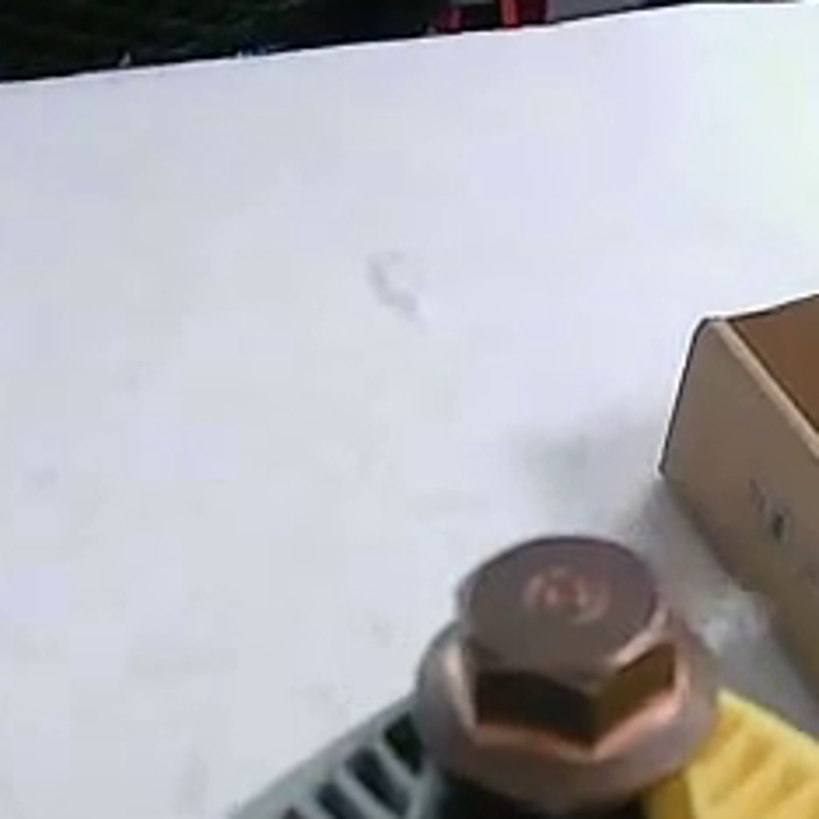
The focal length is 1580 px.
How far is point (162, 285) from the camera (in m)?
0.484
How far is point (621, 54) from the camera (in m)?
0.651
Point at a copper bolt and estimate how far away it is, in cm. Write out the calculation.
Location: (565, 698)
Endpoints: (457, 619), (701, 741)
Apparent size = √((701 − 457)² + (741 − 619)²) = 273 px
Actual size ≈ 1.9 cm
Distance = focal length × actual size / apparent size = 1580 × 1.9 / 273 = 11.0 cm
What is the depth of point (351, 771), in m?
0.111
